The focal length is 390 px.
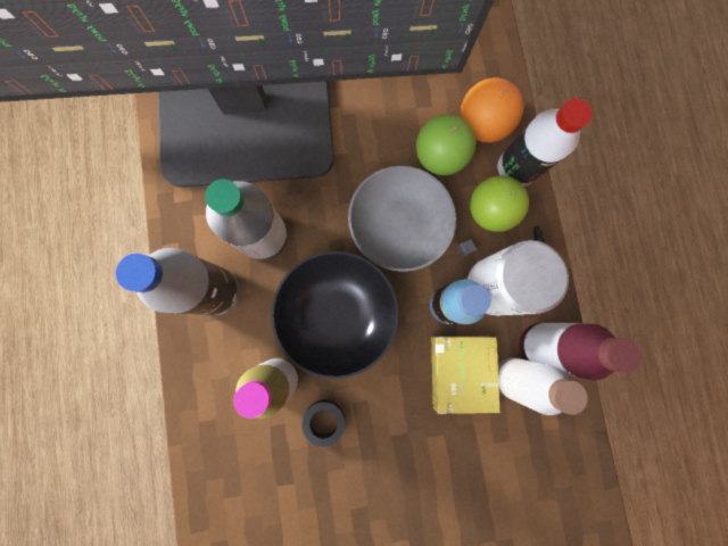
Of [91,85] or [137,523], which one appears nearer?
[91,85]

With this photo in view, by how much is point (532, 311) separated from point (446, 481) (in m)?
0.24

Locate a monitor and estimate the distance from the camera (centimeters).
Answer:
[231, 68], 40.5 centimeters

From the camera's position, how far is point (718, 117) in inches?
61.07

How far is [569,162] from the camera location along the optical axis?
1.50 meters

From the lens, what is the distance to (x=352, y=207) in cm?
47.8

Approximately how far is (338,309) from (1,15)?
1.314 ft

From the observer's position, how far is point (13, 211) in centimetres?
140.4

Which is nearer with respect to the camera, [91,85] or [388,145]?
[91,85]

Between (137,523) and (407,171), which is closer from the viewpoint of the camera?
(407,171)

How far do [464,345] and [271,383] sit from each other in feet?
0.74

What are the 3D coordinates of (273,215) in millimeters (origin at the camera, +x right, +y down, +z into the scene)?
(-93, -59, 404)

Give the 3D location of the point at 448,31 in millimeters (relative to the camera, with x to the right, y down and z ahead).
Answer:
(82, -234, 381)

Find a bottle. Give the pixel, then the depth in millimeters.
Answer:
(545,141), 416 millimeters

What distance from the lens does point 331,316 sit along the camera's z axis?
0.48 meters

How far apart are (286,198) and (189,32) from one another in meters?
0.20

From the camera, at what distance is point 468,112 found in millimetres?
478

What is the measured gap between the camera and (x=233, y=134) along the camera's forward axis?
1.650 ft

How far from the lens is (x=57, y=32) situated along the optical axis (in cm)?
33.8
